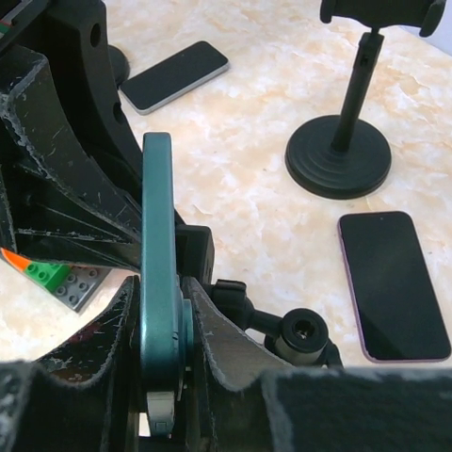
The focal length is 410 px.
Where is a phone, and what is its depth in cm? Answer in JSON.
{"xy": [397, 310], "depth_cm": 36.3}
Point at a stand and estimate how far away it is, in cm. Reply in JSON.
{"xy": [339, 148], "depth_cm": 44.0}
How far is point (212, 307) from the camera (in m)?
0.11
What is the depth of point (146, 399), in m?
0.10
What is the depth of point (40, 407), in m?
0.04
